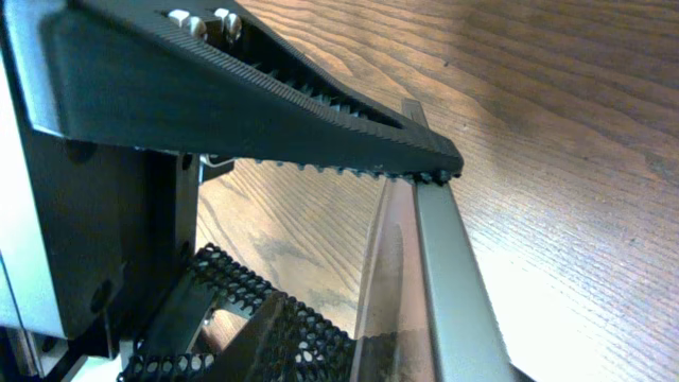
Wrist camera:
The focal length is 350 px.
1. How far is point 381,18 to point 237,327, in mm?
383 millimetres
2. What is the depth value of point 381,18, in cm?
32.5 centimetres
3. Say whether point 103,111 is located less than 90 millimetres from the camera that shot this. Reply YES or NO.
YES
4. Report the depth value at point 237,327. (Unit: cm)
42.2 centimetres
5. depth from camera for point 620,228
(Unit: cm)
19.6 centimetres
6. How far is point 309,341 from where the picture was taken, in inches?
4.8 inches
